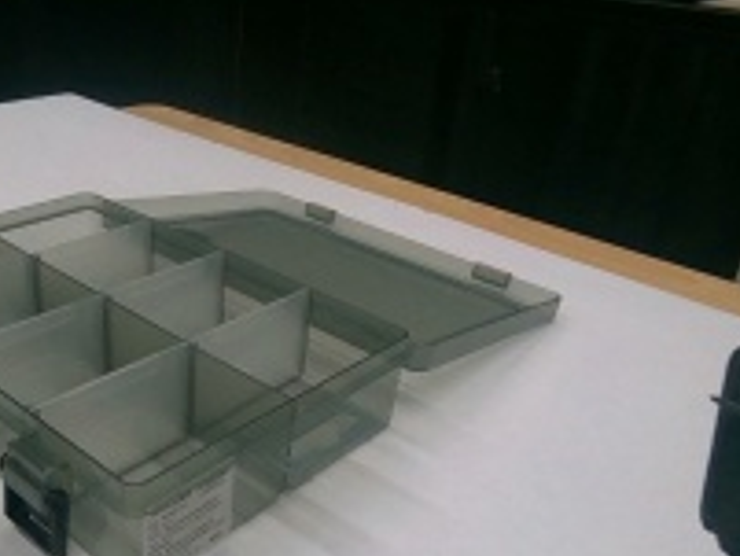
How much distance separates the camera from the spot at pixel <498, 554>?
10 inches
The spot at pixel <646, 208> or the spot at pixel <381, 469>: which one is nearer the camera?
the spot at pixel <381, 469>
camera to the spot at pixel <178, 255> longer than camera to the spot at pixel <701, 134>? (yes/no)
no
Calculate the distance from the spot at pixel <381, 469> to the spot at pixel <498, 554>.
2 inches
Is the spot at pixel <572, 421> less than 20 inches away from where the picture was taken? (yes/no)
yes
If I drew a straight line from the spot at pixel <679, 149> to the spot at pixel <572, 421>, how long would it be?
73 inches
